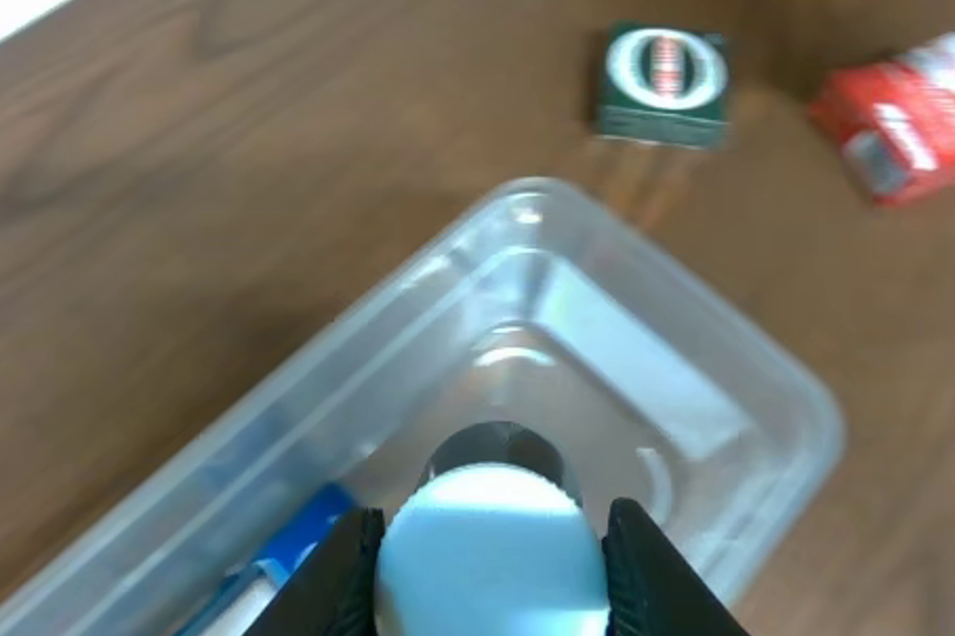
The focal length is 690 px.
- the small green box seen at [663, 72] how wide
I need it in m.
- about 0.06 m
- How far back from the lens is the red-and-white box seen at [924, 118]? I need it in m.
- about 0.33 m
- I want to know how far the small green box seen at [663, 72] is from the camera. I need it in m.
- about 0.35 m
